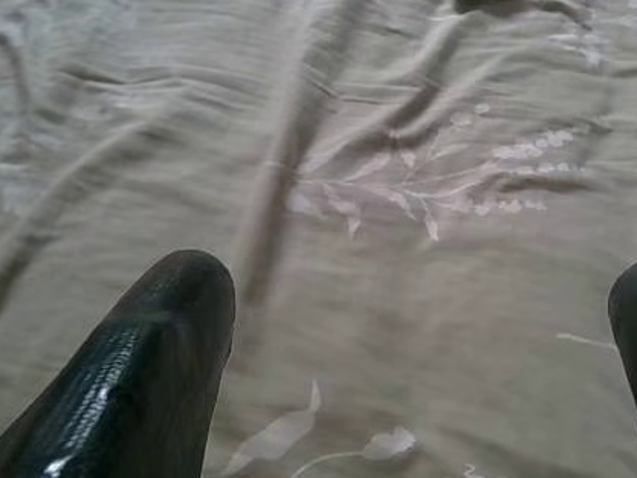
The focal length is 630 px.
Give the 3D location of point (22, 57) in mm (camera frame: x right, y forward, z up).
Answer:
(-259, 569, 159)

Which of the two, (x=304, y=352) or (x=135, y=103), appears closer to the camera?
(x=304, y=352)

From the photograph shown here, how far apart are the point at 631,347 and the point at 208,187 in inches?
15.47

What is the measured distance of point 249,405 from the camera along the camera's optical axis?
354 millimetres

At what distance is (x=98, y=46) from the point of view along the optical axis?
567 mm

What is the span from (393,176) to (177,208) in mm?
156

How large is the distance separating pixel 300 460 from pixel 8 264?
246 mm

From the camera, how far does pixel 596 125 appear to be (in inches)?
18.01

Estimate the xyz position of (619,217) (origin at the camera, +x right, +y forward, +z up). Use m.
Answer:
(0.207, 0.404, 0.015)

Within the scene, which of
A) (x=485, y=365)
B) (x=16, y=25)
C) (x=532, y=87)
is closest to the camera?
(x=485, y=365)

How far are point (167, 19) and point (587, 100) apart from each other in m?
0.378

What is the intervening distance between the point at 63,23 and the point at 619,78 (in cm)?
49.7

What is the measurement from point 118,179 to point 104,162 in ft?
0.073

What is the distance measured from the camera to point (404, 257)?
0.407 meters

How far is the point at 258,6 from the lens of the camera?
57.7cm

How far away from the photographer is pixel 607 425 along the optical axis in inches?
12.57

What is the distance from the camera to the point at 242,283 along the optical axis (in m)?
0.406

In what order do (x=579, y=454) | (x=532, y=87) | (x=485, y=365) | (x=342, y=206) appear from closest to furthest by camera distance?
(x=579, y=454) < (x=485, y=365) < (x=342, y=206) < (x=532, y=87)

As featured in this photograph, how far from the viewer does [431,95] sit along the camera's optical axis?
1.617 feet

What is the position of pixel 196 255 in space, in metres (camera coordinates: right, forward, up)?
(-0.019, 0.101, -0.003)

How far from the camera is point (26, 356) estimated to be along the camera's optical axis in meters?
0.393

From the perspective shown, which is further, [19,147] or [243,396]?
[19,147]

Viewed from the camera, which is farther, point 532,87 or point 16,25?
point 16,25
